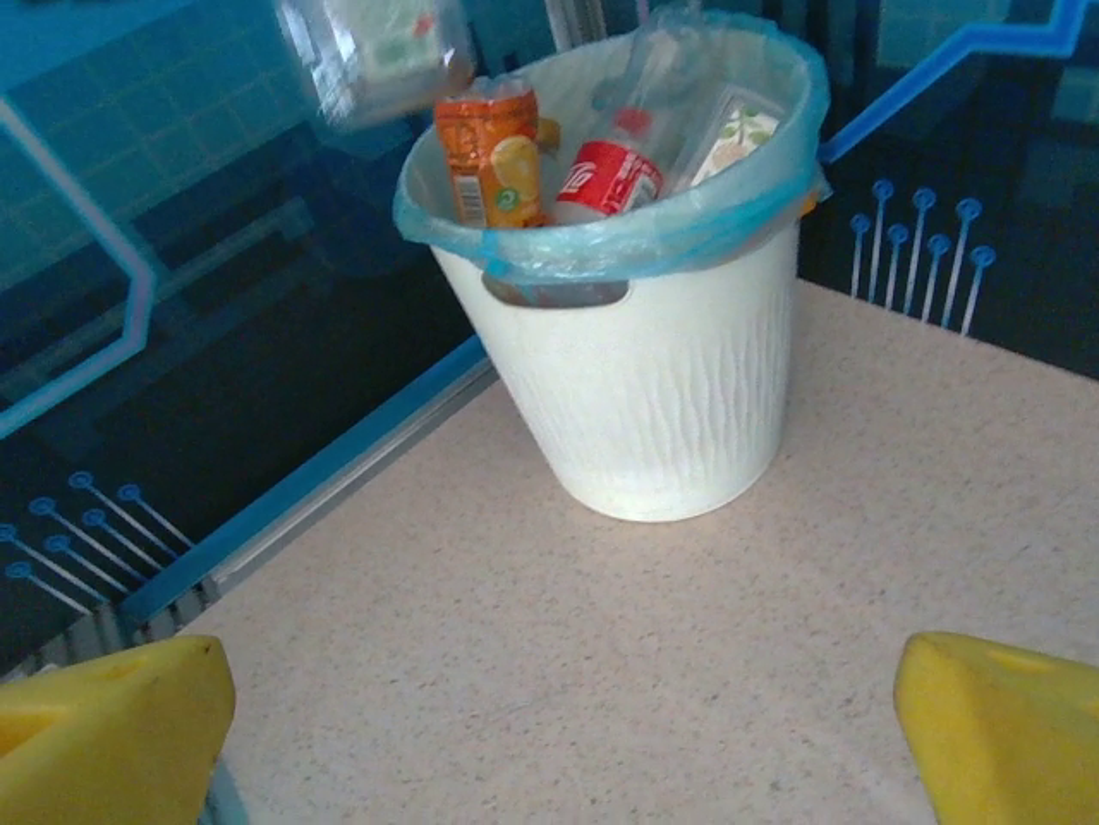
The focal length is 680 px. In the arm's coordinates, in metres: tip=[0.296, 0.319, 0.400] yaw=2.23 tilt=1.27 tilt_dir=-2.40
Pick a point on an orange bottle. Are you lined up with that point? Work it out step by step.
Orange bottle: at (485, 155)
Going straight down, the gripper lands: below the picture
Gap right in the picture ≈ -0.063 m
Gap up in the picture ≈ 0.363 m
Picture right, in the arm's axes = (cos(yaw), sin(yaw)) = (cos(2.23), sin(2.23)) = (-0.612, 0.790)
Picture up, in the arm's axes = (-sin(yaw), cos(yaw)) = (-0.790, -0.612)
Move = gap right · picture right + gap up · picture up = -0.063 · (-0.612, 0.790) + 0.363 · (-0.790, -0.612) = (-0.248, -0.272) m
Target = tip + move = (0.296, 0.319) + (-0.248, -0.272) = (0.048, 0.047) m
Length of the move = √((-0.248)² + (-0.272)²) = 0.368 m
Lined up (within 0.02 m)? 0.368 ≥ 0.02, so no
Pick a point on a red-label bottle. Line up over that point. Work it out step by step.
Red-label bottle: at (610, 177)
Going straight down, the gripper lands: below the picture
Gap right in the picture ≈ 0.008 m
Gap up in the picture ≈ 0.368 m
Picture right, in the arm's axes = (cos(yaw), sin(yaw)) = (cos(2.23), sin(2.23)) = (-0.612, 0.790)
Picture up, in the arm's axes = (-sin(yaw), cos(yaw)) = (-0.790, -0.612)
Move = gap right · picture right + gap up · picture up = 0.008 · (-0.612, 0.790) + 0.368 · (-0.790, -0.612) = (-0.296, -0.219) m
Target = tip + move = (0.296, 0.319) + (-0.296, -0.219) = (0.000, 0.100) m
Length of the move = √((-0.296)² + (-0.219)²) = 0.368 m
Lined up before moving (within 0.02 m)? 0.368 ≥ 0.02, so no
